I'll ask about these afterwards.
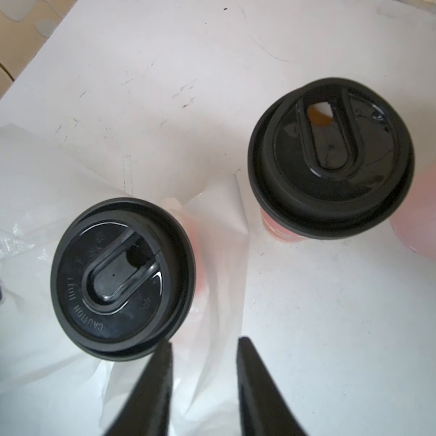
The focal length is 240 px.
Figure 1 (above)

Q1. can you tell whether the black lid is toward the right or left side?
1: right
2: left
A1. 2

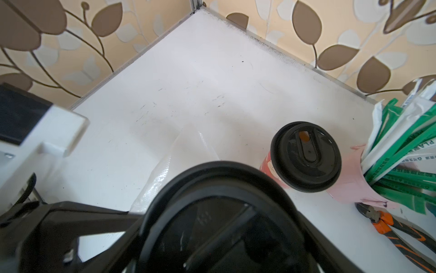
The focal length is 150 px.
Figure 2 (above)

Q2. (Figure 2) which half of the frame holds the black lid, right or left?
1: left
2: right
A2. 2

